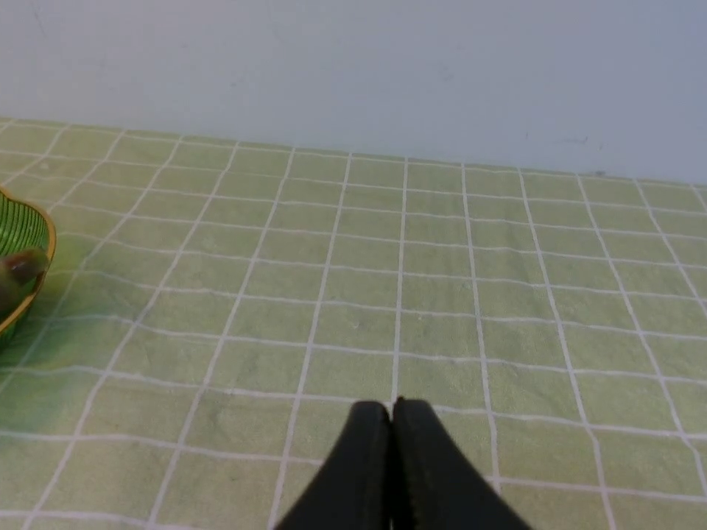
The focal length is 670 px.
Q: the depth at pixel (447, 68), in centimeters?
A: 55.6 cm
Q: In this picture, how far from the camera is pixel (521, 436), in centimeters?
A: 34.3 cm
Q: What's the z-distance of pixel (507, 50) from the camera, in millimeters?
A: 542 mm
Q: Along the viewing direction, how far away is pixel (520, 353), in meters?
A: 0.397 m
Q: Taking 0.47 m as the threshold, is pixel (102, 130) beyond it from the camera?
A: Yes
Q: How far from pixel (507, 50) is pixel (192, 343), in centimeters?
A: 34.4 cm
